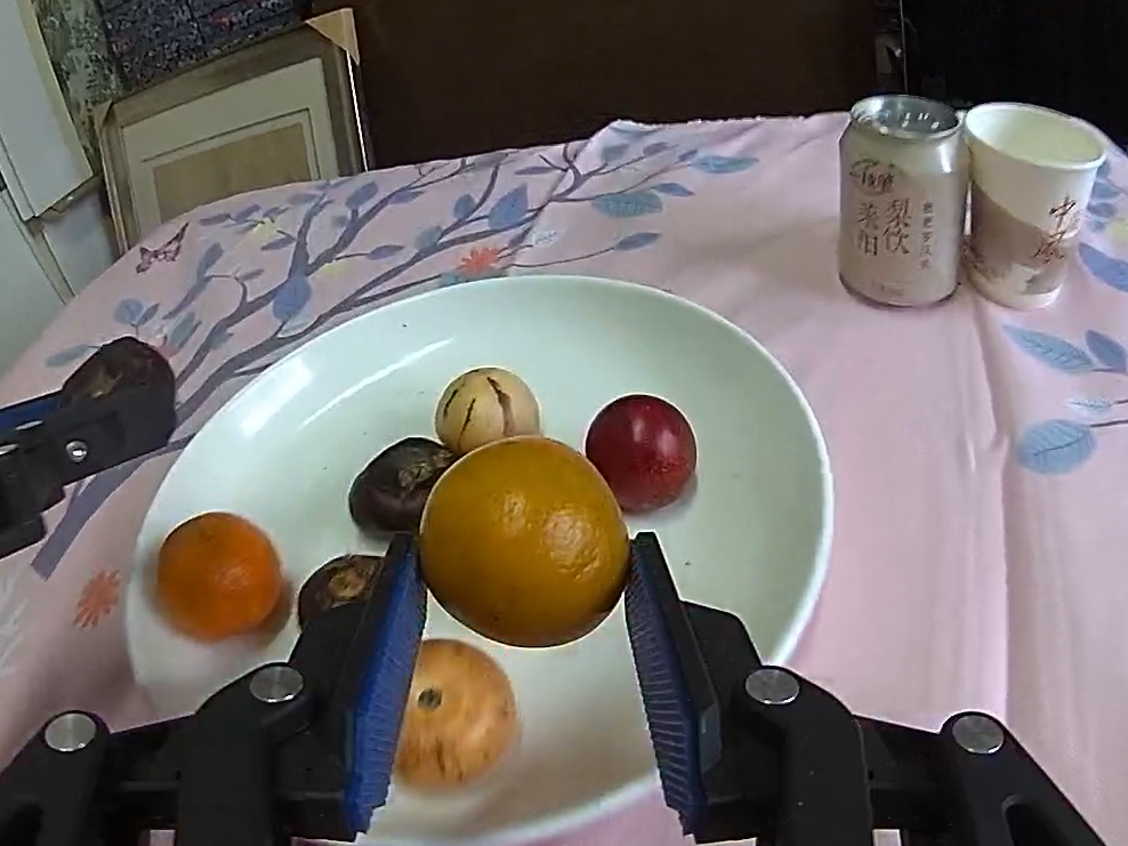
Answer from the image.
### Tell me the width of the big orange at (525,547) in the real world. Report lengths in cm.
~3.4 centimetres.

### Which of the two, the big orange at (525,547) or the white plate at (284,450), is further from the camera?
The white plate.

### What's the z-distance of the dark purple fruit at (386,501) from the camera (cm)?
~24.7 centimetres.

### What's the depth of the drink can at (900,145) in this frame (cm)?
~26.3 centimetres.

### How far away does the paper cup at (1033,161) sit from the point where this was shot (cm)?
~23.1 centimetres.

